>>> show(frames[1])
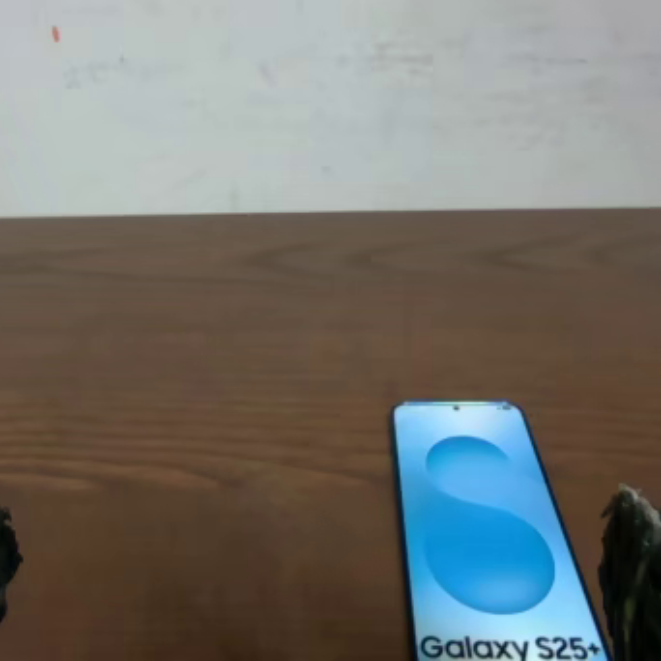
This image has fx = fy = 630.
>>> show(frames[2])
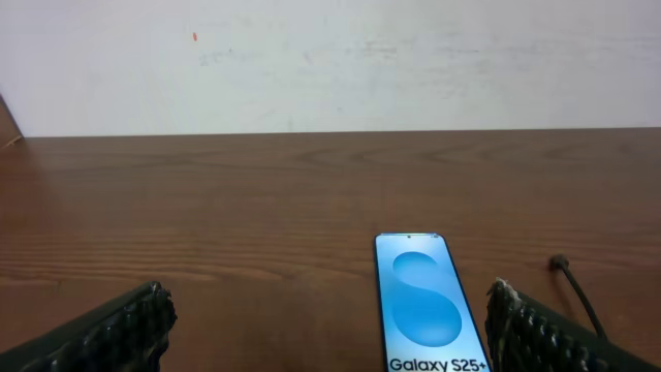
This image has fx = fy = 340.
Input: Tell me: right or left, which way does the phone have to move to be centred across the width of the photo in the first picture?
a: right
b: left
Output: b: left
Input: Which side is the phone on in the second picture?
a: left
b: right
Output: b: right
